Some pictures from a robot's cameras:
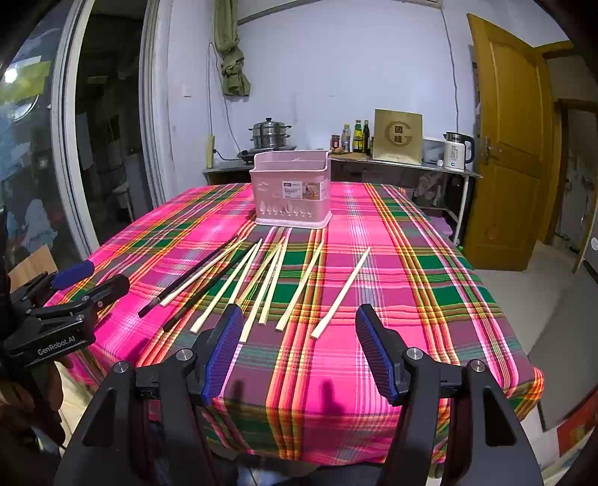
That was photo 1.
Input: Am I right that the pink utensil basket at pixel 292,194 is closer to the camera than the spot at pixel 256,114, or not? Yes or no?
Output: Yes
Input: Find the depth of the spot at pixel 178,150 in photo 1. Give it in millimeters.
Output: Roughly 1179mm.
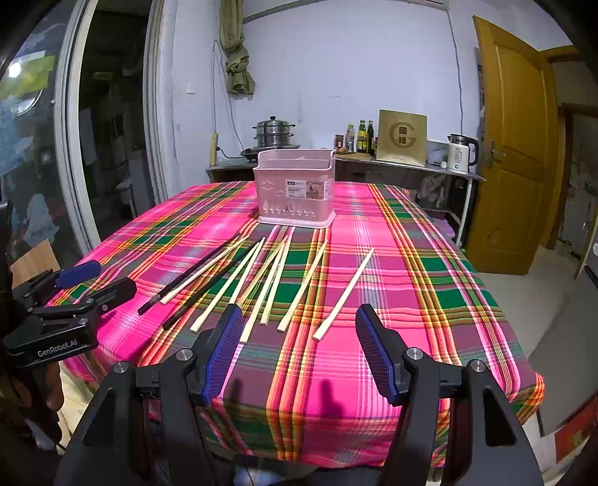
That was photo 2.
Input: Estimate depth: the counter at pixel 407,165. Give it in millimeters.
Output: It's about 1147mm away.
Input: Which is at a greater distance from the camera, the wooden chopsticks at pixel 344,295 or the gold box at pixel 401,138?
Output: I'd go with the gold box.
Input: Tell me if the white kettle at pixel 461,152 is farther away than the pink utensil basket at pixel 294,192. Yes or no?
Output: Yes
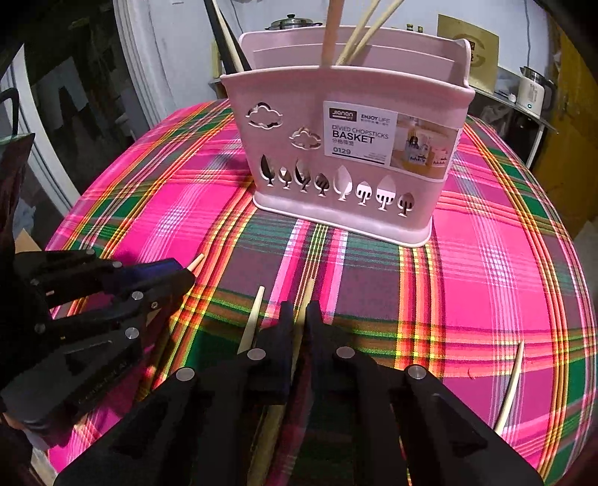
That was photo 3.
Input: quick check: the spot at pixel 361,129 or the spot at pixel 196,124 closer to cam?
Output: The spot at pixel 361,129 is closer to the camera.
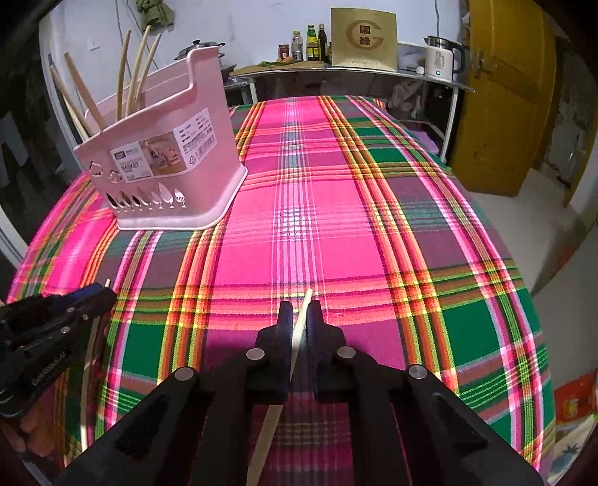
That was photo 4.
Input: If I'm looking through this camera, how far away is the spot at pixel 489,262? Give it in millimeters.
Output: Depth: 128mm.
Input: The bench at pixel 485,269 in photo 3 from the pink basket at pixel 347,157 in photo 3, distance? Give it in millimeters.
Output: Around 126mm, point to point.
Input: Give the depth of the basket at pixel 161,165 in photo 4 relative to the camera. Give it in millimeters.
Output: Roughly 136mm.
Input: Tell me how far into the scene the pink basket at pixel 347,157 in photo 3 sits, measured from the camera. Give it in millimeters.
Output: Around 120mm.
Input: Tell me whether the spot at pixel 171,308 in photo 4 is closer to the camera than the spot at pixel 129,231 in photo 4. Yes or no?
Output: Yes
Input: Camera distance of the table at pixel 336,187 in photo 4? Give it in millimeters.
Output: It's roughly 195mm from the lens.
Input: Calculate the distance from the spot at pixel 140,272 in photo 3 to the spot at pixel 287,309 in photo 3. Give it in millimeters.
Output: Roughly 95mm.
